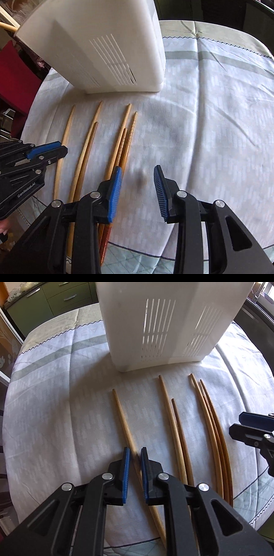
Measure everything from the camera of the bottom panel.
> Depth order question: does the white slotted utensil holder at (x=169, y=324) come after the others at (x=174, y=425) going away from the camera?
No
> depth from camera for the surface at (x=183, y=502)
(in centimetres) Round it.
Around 5 cm.
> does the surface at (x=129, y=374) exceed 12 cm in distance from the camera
Yes
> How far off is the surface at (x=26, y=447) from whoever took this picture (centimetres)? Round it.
Maybe 12 cm.
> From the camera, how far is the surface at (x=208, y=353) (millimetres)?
About 142 mm.
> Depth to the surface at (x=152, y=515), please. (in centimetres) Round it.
About 11 cm.
